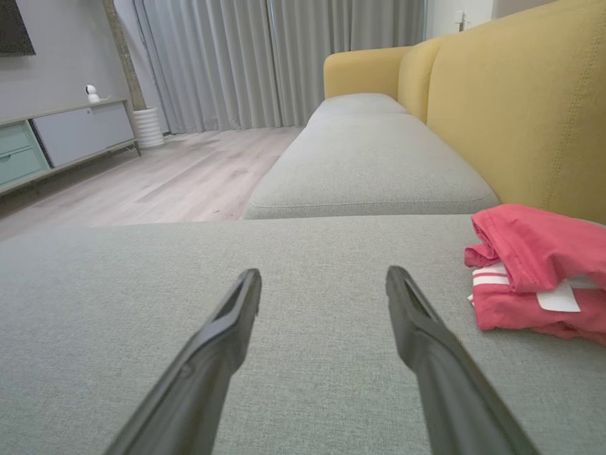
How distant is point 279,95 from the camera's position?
364.5 cm

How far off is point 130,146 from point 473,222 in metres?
3.568

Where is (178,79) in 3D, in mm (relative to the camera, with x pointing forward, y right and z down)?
(3766, -1423, -1692)

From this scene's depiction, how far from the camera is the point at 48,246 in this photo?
1.632 ft

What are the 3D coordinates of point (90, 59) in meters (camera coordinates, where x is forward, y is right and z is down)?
(2.868, -1.860, -1.467)

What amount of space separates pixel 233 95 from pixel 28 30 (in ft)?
6.024

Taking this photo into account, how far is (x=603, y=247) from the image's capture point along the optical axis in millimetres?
231

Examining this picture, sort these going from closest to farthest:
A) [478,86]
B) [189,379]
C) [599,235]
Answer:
[189,379] < [599,235] < [478,86]

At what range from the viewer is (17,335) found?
0.990 feet

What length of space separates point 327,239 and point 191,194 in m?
1.624

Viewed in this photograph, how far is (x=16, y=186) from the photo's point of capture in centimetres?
191.1

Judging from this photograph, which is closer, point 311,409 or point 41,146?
point 311,409

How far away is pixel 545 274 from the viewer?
227 mm

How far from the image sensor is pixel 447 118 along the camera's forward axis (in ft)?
3.630

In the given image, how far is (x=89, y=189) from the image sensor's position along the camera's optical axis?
7.066 feet

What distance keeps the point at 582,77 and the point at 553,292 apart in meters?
0.423

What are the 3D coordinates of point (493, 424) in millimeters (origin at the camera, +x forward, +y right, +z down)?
(52, 35, 36)

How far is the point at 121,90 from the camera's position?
3202mm

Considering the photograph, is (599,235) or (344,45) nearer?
(599,235)

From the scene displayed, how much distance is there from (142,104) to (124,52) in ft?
1.505

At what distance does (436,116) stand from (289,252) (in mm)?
1162

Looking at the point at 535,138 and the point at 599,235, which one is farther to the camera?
the point at 535,138

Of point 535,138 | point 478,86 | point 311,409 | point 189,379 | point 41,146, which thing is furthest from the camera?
point 41,146
